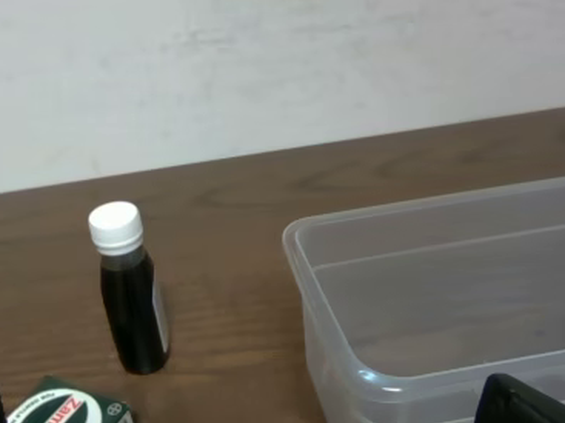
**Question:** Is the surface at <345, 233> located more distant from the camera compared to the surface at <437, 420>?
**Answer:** Yes

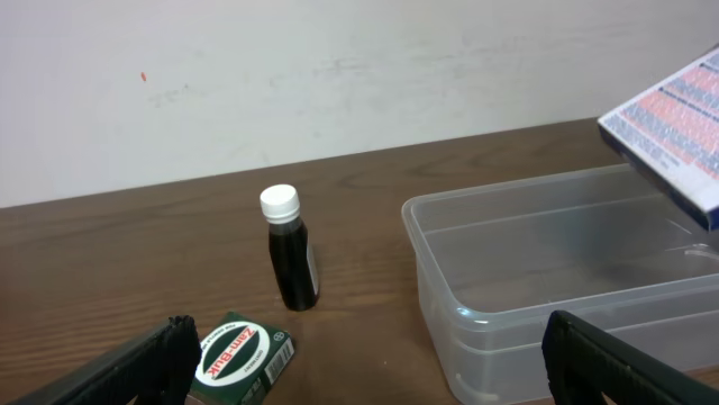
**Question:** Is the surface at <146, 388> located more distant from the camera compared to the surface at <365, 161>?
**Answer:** No

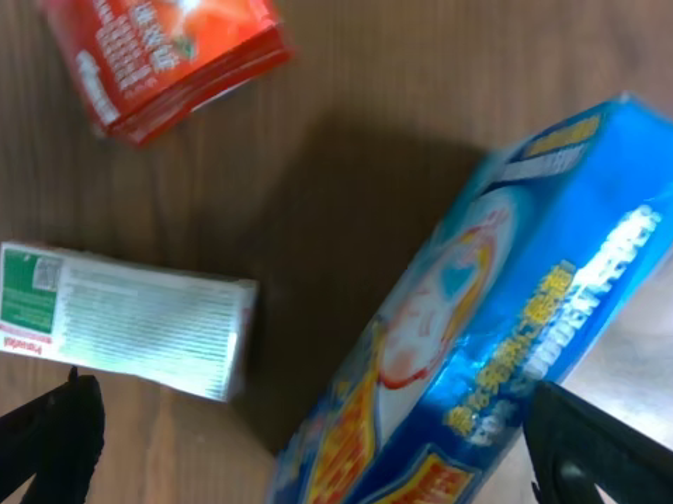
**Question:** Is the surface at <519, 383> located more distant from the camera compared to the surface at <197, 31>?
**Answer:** No

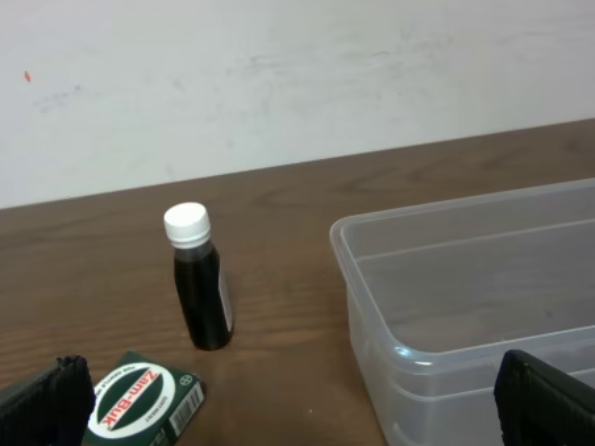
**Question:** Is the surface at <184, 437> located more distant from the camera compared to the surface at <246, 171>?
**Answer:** No

